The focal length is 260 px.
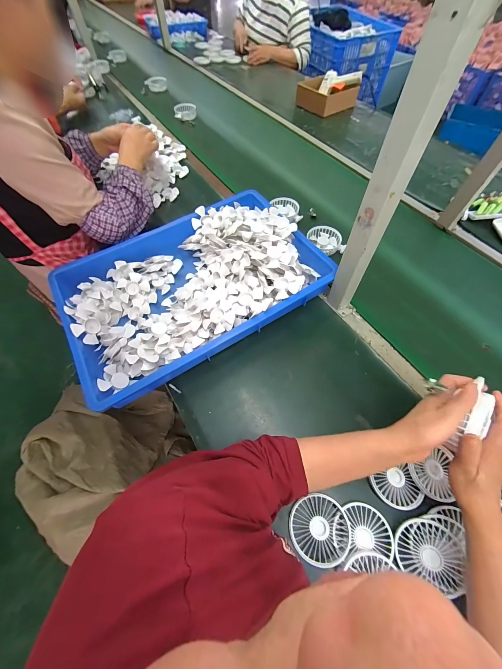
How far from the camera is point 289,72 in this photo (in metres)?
1.510

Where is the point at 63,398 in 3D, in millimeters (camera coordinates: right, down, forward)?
(-863, 295, 1177)

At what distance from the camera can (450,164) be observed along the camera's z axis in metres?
0.880

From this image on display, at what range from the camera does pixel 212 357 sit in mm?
544

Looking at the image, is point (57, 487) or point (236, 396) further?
point (57, 487)

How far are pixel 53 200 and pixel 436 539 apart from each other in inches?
36.13

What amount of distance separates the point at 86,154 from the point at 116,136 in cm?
14.3

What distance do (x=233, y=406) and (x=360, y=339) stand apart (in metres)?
0.304

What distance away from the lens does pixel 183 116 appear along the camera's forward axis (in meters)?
1.068

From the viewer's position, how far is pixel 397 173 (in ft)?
1.108

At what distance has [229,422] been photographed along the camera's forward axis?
0.501 metres

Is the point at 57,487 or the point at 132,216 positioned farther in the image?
the point at 57,487

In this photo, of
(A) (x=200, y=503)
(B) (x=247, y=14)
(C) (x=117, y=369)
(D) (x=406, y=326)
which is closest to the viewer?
(A) (x=200, y=503)

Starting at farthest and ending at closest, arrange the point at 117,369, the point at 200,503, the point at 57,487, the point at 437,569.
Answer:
the point at 57,487 > the point at 117,369 > the point at 437,569 > the point at 200,503

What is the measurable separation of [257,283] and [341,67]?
1.925m

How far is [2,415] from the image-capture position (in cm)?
128.4

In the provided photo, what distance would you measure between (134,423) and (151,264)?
0.657 metres

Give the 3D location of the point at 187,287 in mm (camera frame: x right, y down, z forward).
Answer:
(-147, -108, 591)

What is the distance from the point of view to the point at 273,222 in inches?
23.93

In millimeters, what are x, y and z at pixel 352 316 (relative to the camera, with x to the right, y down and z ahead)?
(232, -41, 584)

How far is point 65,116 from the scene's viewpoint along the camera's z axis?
1.049 m

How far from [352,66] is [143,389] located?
226.9cm

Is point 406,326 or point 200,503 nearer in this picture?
point 200,503
